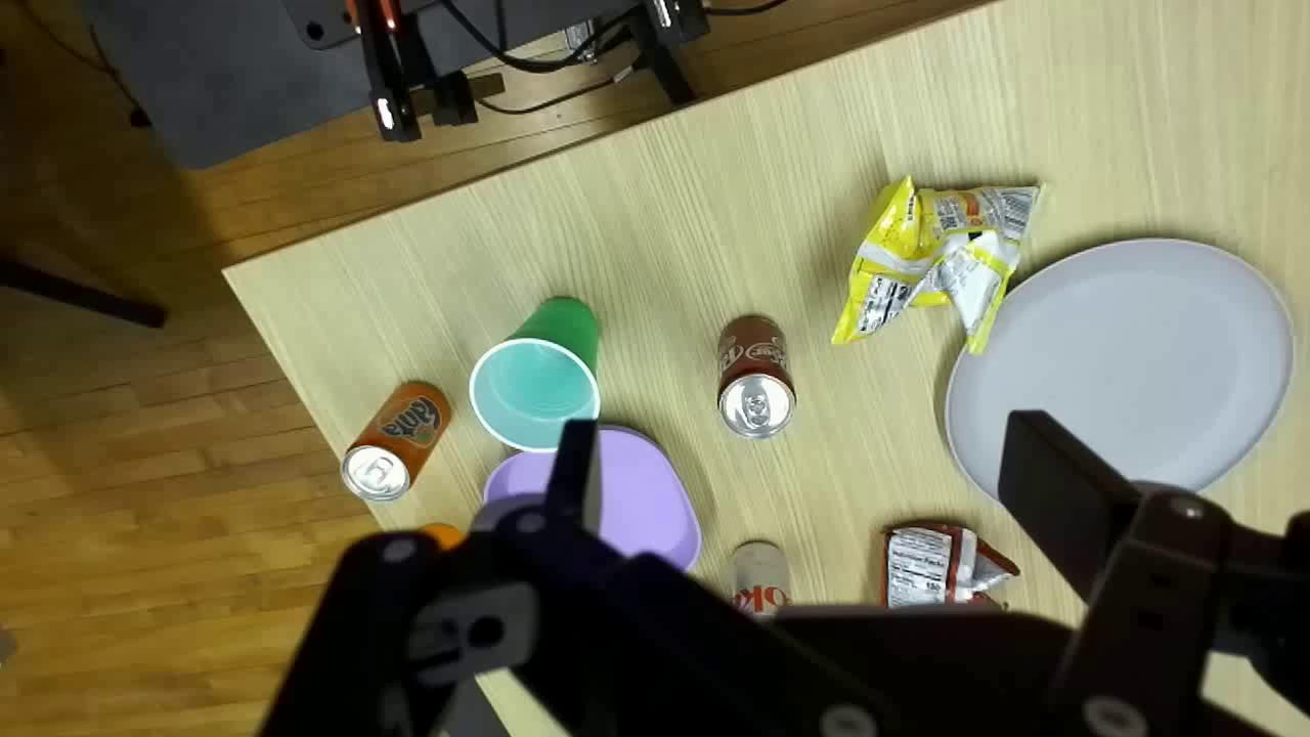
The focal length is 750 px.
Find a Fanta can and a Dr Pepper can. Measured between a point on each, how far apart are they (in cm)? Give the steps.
Fanta can: pixel (399, 441), depth: about 59.9 cm
Dr Pepper can: pixel (752, 357), depth: about 55.2 cm
Offset in the image plane: about 28.4 cm
Depth offset = 59.9 - 55.2 = 4.7 cm
Distance = sqrt(offset in the image plane^2 + depth offset^2) = sqrt(28.4^2 + 4.7^2) = 28.8 cm
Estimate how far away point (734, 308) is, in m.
0.611
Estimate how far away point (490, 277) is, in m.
0.617
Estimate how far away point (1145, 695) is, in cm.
7.4
